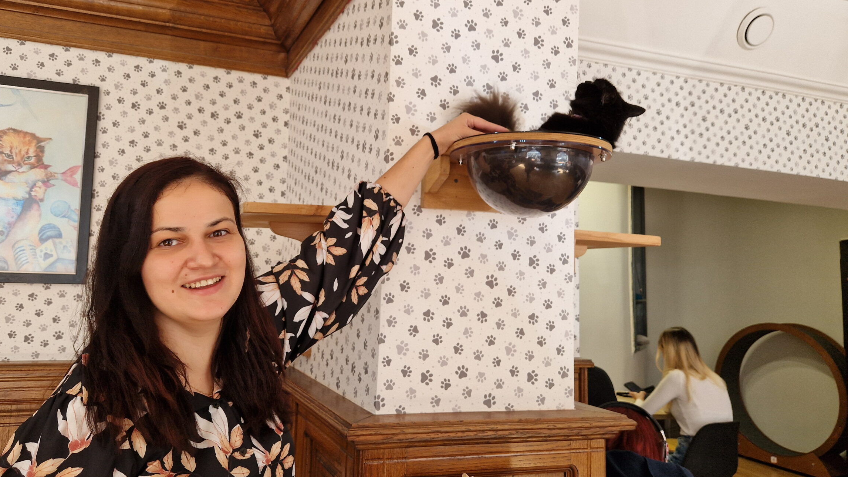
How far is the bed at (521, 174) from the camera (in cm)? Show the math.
Endpoints: (449, 156), (611, 156)
True span ≈ 32.7 cm
Span in the image = 611 − 449 = 162 px
Focal length ≈ 630 px
Distance = focal length × true span ÷ span in the image = 630 × 32.7 ÷ 162 = 127.2 cm
